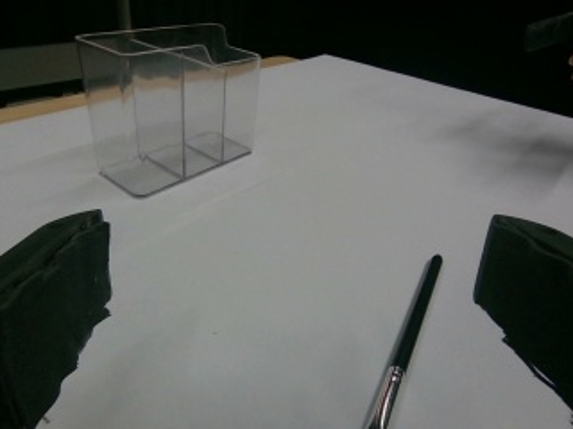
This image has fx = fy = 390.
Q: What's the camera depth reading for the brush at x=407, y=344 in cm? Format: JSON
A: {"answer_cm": 19.5}
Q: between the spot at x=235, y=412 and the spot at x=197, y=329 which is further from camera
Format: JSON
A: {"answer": "spot at x=197, y=329"}
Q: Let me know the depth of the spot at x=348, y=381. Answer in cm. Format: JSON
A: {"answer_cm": 17.6}
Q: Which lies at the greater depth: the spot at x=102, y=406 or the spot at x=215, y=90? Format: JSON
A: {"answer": "spot at x=215, y=90"}
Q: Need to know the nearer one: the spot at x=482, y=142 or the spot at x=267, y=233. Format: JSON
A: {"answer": "spot at x=267, y=233"}
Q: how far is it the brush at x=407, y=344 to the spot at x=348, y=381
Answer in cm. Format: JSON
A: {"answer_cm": 3.9}
